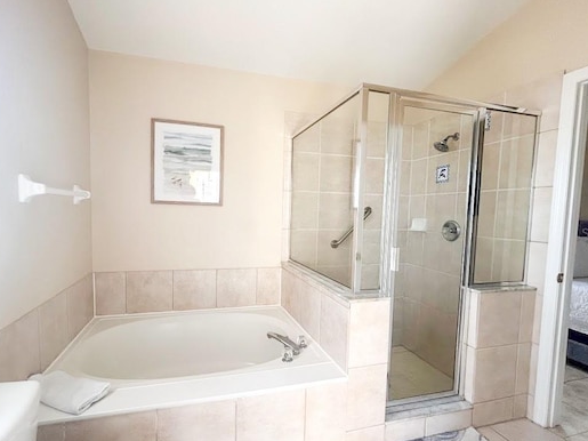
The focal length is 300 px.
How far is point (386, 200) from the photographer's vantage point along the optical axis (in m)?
1.66

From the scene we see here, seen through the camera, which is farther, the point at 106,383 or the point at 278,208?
the point at 278,208

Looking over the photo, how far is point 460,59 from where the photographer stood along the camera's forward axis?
7.91ft

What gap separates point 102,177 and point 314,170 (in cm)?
150

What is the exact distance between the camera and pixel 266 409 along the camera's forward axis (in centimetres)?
129

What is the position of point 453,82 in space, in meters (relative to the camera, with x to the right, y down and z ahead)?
(1.22, -1.06, 2.47)

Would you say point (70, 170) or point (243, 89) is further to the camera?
point (243, 89)

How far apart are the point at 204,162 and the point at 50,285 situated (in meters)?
1.21

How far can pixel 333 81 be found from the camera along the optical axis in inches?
97.7

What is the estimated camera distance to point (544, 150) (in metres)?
1.85

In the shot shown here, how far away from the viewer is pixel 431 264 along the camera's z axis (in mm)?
2118

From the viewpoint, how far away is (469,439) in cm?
162

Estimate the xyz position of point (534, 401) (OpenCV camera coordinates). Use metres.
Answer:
(1.39, 1.05, 1.80)

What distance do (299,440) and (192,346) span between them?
100 cm

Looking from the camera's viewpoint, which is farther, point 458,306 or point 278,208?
point 278,208

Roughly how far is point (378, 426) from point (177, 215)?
1.80 metres

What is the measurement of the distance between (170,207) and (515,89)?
239 cm

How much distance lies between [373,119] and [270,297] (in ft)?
4.96

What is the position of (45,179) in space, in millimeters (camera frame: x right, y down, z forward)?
(-1173, -189, 1351)

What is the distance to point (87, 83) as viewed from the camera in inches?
76.0

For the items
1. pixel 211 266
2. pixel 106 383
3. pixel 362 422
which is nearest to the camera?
pixel 106 383

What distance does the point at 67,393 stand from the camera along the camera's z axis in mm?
1117

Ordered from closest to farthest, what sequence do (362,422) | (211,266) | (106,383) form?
(106,383) → (362,422) → (211,266)
